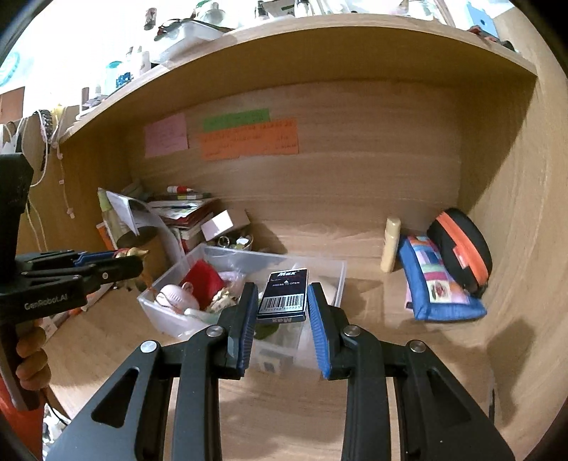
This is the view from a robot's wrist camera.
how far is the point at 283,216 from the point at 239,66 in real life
A string stretched from the point at 239,66 to the point at 283,216 would measure 0.290m.

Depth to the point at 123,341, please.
The z-distance from the camera to the point at 123,341 is 0.259m.

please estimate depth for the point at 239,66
The estimated depth of the point at 239,66 from the camera is 0.204m.

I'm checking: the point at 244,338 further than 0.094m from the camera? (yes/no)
no

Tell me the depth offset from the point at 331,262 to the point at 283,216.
The point at 283,216 is farther from the camera than the point at 331,262 by 0.130m.

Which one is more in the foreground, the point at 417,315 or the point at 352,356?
For the point at 417,315 versus the point at 352,356, closer to the camera is the point at 352,356.

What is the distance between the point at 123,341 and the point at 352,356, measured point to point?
The straight-line distance between the point at 123,341 and the point at 352,356 is 0.367m.

